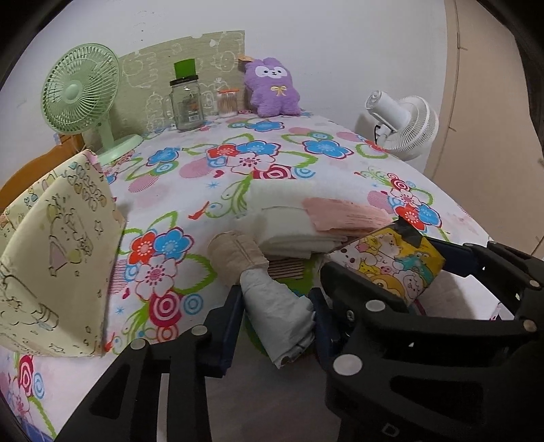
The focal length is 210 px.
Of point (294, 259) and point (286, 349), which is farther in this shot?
point (294, 259)

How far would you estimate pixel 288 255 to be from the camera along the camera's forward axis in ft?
0.472

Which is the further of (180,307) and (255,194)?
(255,194)

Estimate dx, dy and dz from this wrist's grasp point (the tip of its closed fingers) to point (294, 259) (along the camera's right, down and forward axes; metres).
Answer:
(0.016, -0.019, 0.024)

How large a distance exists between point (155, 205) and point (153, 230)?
47mm

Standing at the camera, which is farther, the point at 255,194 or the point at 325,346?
the point at 255,194

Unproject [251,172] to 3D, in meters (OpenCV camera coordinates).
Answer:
(-0.028, -0.080, 0.251)

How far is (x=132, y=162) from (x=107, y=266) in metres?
0.294

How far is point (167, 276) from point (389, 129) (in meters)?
0.793

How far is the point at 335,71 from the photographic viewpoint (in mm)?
546

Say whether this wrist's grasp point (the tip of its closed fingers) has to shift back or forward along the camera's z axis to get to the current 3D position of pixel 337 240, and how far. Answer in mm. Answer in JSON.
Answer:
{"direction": "forward", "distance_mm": 19}

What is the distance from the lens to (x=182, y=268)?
15.1cm

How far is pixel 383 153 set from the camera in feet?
1.009

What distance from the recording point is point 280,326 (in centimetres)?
9.3

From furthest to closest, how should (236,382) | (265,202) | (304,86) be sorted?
(304,86), (265,202), (236,382)

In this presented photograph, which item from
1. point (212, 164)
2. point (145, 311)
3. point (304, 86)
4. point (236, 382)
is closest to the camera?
point (236, 382)

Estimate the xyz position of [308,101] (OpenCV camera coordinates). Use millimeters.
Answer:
(120, -474, 611)

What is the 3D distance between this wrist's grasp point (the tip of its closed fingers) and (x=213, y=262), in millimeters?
45

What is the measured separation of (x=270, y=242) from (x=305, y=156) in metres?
0.194

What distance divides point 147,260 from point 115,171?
297 millimetres

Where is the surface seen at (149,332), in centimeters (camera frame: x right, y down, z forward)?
(-8.4, 6.4, 11.3)

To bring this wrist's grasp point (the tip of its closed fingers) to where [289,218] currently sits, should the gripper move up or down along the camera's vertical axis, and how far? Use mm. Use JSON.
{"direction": "up", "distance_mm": 48}

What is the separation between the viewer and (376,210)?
171 millimetres

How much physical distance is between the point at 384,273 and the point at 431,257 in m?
0.038

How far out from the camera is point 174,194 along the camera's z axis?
0.738ft

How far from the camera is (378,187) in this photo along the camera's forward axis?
0.226m

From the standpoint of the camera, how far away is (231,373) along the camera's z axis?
0.322 feet
